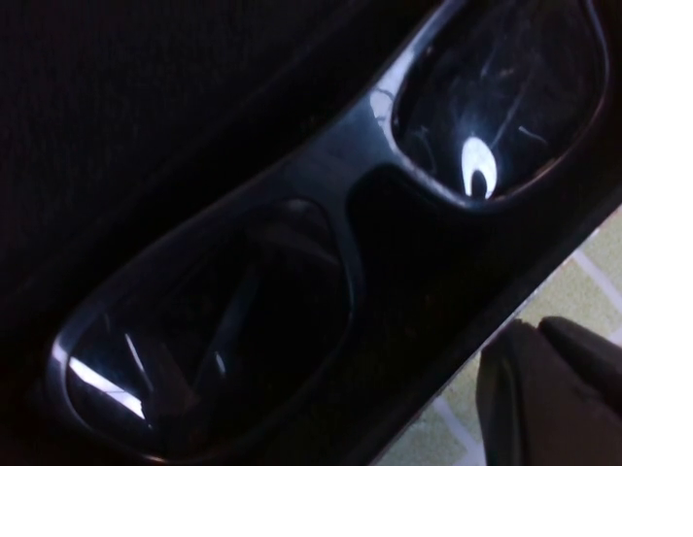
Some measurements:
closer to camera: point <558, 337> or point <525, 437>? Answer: Point <525, 437>
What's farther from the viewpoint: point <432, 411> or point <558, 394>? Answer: Point <432, 411>
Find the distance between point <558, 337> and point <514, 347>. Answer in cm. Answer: 1 centimeter
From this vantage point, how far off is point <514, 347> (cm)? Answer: 10 centimeters
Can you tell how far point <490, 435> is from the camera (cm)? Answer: 11 centimeters
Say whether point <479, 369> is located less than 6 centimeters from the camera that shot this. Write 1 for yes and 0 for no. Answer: 0
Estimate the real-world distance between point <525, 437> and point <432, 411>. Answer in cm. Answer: 5 centimeters
